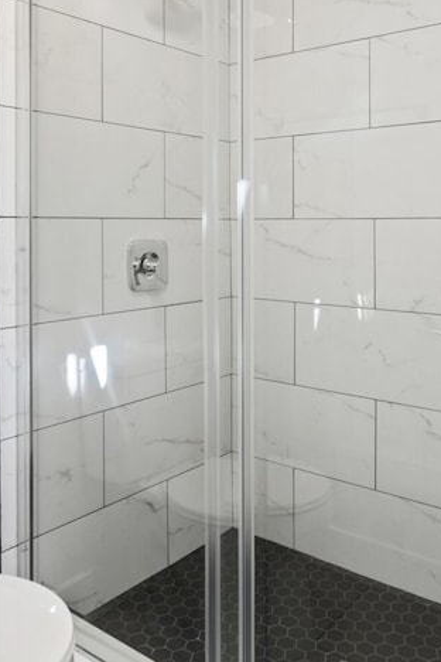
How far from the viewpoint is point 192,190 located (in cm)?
156

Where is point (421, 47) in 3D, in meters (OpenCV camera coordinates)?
(0.47, -0.65, 1.47)

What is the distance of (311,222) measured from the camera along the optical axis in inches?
61.0

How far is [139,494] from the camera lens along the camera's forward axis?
184cm

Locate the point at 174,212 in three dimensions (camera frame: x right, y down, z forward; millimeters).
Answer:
(-110, -288, 1618)

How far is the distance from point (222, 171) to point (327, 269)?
333mm

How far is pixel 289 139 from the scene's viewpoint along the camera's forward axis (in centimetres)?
150

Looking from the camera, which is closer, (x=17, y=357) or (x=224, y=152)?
(x=224, y=152)

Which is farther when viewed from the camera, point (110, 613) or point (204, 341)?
point (110, 613)

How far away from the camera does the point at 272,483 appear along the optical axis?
1.58 metres

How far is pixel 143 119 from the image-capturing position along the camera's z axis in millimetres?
1669

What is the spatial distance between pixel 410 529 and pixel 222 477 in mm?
463

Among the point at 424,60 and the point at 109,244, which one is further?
the point at 109,244

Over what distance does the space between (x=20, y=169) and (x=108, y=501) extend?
3.03 feet

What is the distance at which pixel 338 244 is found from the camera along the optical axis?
1.57 meters

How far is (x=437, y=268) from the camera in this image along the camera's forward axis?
1.55 m

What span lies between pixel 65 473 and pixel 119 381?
1.03 feet

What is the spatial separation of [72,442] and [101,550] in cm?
29

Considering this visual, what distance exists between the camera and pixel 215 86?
1.48m

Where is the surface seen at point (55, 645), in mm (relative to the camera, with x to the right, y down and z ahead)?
(-288, 544, 1328)

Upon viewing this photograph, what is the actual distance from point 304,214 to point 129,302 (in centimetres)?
53
